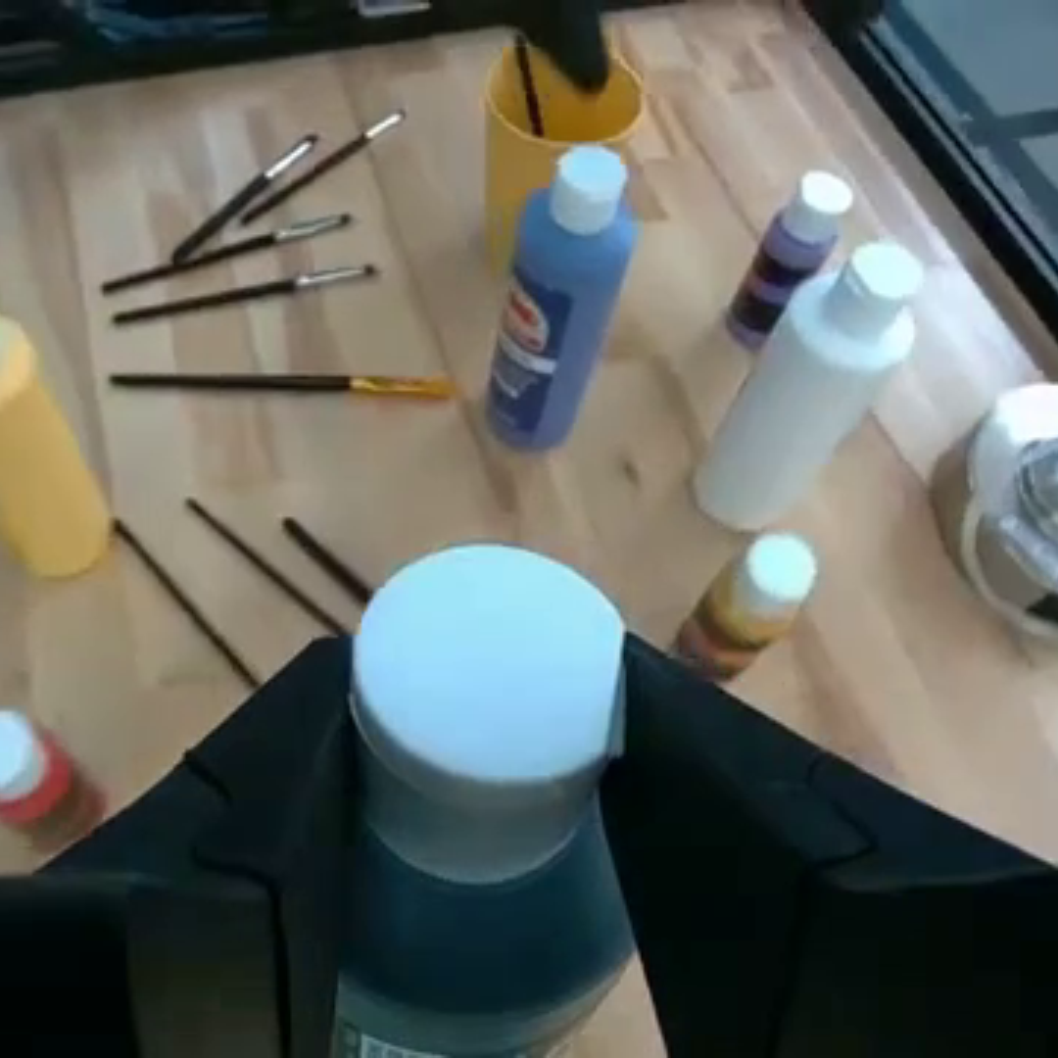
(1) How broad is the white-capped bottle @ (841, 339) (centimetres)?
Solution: My estimate is 4.9 centimetres.
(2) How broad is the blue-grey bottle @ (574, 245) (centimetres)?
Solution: My estimate is 4.5 centimetres.
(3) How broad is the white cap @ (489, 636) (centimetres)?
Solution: My estimate is 2.4 centimetres.
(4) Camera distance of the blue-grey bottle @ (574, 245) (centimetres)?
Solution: Estimated at 38.3 centimetres.
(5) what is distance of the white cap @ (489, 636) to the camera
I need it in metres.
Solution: It's 0.090 metres away.
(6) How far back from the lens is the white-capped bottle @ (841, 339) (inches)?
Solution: 14.3 inches.
